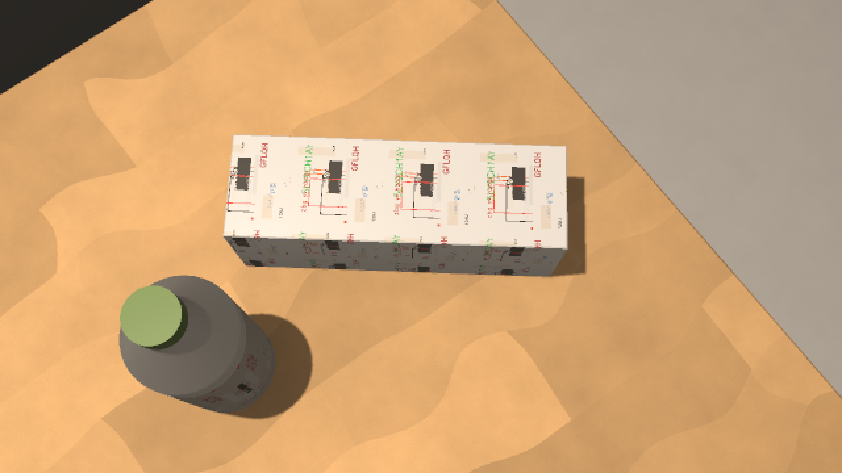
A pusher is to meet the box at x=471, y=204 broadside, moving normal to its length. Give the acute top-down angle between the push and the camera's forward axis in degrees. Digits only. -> 2
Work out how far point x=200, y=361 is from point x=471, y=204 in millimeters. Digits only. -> 192
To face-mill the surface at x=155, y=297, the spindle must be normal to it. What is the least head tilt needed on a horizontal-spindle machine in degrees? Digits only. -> 90
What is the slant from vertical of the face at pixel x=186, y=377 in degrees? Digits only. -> 30
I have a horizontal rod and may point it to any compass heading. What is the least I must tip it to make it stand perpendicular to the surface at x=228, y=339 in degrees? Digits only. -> 30
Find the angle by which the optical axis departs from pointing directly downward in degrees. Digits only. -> 16
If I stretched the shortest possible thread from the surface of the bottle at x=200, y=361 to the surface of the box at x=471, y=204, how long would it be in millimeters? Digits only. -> 36
